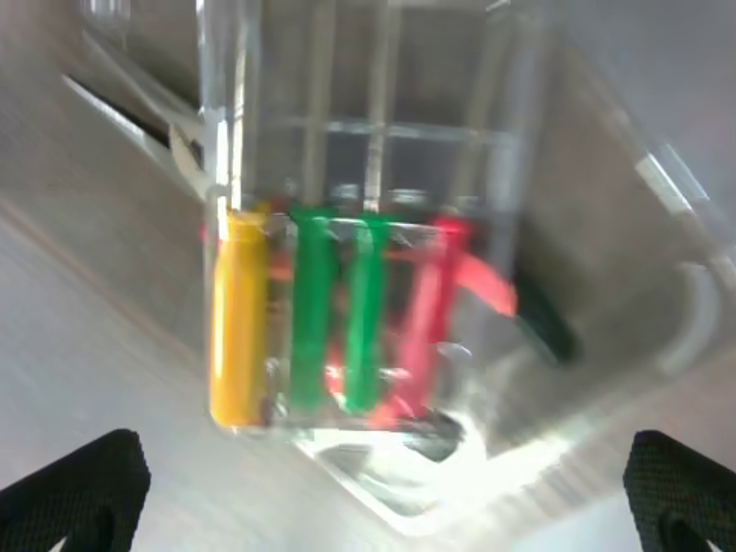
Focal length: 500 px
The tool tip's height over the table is 7.5 centimeters.
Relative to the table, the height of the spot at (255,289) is 4.4 centimeters.
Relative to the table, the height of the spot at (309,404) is 4.4 centimeters.
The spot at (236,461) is 0.0 centimeters above the table.
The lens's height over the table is 14.5 centimeters.
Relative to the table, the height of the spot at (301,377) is 4.3 centimeters.
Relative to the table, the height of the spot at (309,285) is 3.6 centimeters.
